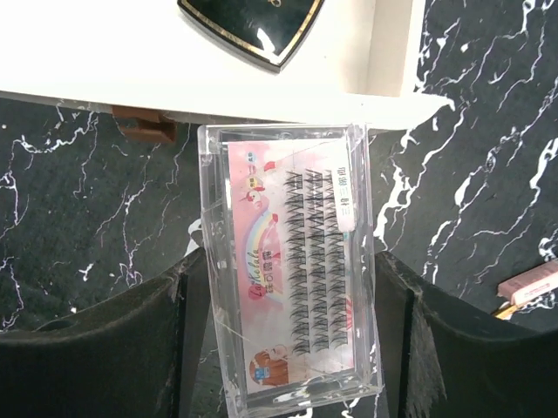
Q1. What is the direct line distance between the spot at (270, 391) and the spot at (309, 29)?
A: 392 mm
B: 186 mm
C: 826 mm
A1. B

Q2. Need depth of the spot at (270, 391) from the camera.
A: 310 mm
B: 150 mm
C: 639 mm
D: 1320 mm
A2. B

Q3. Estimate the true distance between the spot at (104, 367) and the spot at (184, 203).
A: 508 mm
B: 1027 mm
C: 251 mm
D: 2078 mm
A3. C

